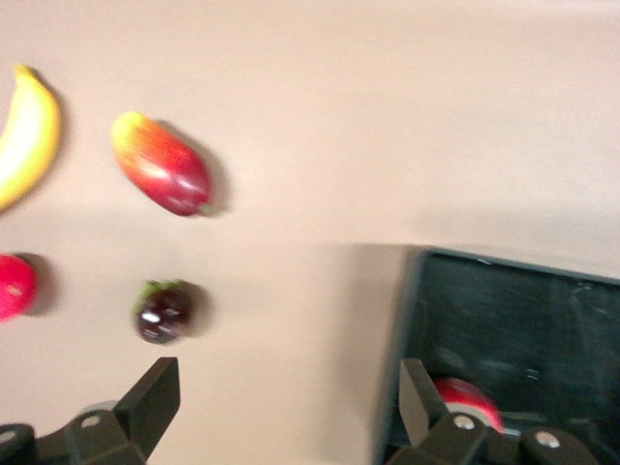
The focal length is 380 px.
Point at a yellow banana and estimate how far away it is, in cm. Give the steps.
Pixel: (31, 136)
Edge pixels: (18, 199), (40, 82)
Size in pixels = √((40 - 18)² + (199 - 82)²) = 119 px
True size ≈ 13.5 cm
Distance from the camera = focal length · true size / size in pixels = 380 · 13.5 / 119 = 43.1 cm
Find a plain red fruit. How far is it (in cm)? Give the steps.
Pixel: (17, 278)
Edge pixels: (18, 258), (18, 314)
Size in pixels = 314 - 258 = 56 px
True size ≈ 6.1 cm
Distance from the camera = focal length · true size / size in pixels = 380 · 6.1 / 56 = 41.4 cm
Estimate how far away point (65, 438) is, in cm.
9.8
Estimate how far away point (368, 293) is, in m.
0.398
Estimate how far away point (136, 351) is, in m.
0.435
